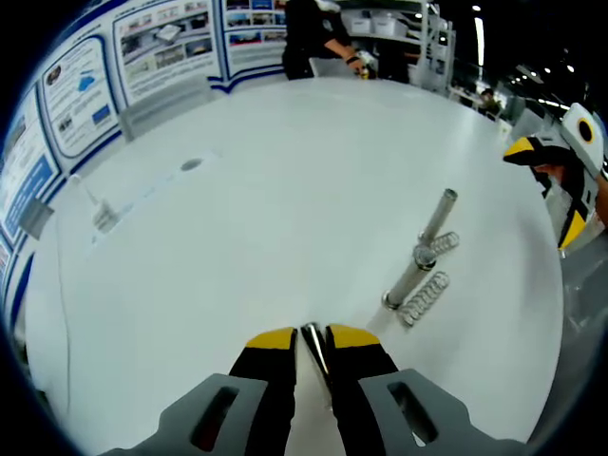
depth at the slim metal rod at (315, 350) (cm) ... 11
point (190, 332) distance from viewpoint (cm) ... 12
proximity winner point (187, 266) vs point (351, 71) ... point (187, 266)
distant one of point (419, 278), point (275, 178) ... point (275, 178)
